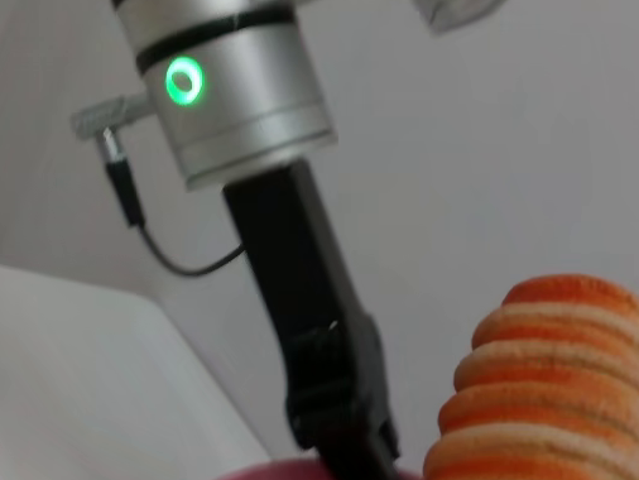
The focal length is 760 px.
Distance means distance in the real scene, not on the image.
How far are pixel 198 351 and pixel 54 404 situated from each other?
215 millimetres

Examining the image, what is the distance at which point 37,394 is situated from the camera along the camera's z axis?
538 millimetres

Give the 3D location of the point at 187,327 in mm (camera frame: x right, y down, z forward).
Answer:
(-130, 87, 763)

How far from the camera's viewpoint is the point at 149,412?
58.6 cm

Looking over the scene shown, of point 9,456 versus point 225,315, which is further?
point 225,315

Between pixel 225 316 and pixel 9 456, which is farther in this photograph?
pixel 225 316

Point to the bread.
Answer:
(555,422)

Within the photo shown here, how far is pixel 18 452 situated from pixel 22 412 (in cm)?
4.6

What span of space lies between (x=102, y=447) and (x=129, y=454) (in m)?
0.02

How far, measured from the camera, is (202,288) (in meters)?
0.76

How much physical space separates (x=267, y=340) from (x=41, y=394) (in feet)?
0.66

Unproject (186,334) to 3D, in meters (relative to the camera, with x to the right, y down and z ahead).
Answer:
(-0.131, 0.092, 0.758)

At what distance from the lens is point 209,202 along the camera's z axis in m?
0.76

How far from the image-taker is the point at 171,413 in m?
0.60

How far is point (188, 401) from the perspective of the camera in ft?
2.06

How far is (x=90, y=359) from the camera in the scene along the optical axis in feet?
2.04

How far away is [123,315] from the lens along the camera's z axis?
0.73m
